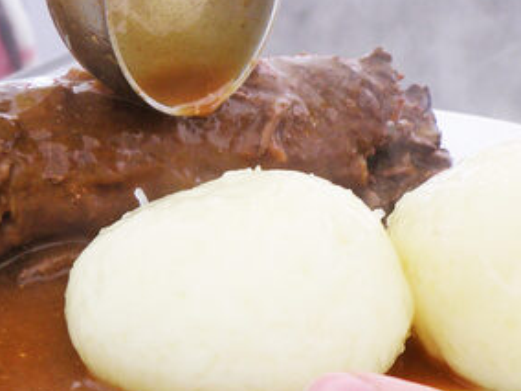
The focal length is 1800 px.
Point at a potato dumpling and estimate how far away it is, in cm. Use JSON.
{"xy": [239, 296], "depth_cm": 36.8}
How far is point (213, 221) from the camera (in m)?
0.381
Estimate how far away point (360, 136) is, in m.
0.456
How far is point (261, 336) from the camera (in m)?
0.366
